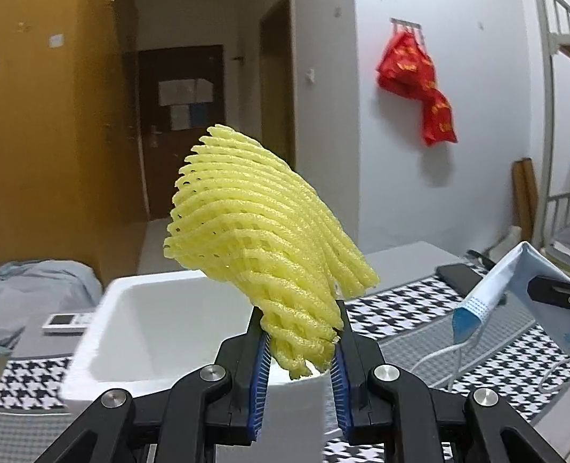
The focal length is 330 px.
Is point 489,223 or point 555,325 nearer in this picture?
point 555,325

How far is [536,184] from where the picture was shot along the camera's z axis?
1945 millimetres

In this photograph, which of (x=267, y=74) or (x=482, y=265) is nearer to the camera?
(x=482, y=265)

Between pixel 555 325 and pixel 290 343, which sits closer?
pixel 290 343

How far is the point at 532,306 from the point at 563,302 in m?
0.037

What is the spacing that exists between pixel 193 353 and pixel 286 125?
2.580 m

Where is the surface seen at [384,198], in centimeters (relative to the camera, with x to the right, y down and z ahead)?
(50.5, -16.8, 160.8)

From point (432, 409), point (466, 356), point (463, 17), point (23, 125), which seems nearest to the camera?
point (432, 409)

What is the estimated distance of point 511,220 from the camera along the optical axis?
2067 mm

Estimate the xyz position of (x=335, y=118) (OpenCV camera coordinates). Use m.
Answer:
(0.264, -0.600, 1.664)

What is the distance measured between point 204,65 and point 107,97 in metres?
2.036

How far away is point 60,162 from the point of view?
1.157 meters

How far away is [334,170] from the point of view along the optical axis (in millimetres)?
1764

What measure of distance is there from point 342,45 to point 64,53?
4.328 ft

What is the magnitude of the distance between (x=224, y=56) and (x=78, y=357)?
4011mm

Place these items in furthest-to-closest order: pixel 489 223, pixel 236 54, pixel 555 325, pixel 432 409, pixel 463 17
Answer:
pixel 236 54 > pixel 489 223 > pixel 463 17 > pixel 555 325 > pixel 432 409

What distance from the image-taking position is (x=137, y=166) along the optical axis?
3239 millimetres

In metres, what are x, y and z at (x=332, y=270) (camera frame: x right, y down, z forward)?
(0.018, 0.015, 0.122)

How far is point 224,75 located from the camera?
11.736 ft

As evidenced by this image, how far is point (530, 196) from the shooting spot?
192.7 centimetres

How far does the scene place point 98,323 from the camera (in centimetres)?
23.4

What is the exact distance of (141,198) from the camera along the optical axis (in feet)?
10.646

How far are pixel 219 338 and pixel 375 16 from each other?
5.221ft
